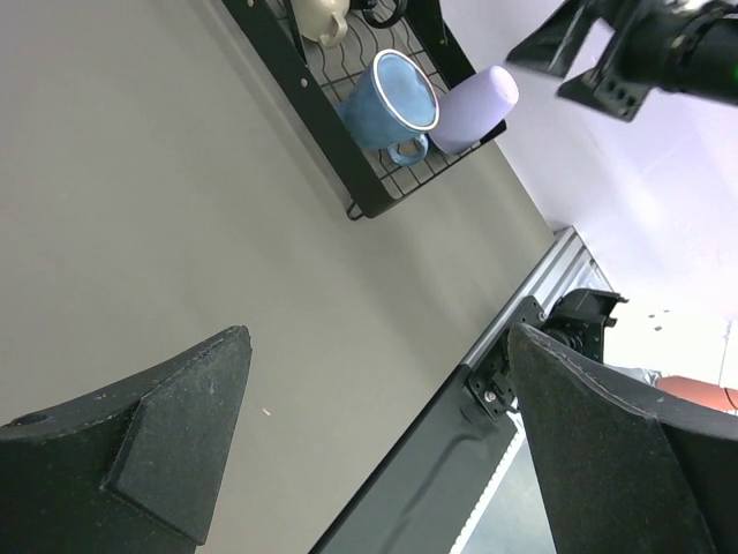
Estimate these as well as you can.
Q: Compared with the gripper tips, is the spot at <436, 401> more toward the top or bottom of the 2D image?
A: bottom
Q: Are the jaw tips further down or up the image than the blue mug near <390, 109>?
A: down
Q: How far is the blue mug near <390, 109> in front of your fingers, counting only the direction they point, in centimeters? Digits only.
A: 33.9
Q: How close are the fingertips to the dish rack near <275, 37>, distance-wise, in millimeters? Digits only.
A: 424
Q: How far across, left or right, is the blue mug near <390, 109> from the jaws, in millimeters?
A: 11 right
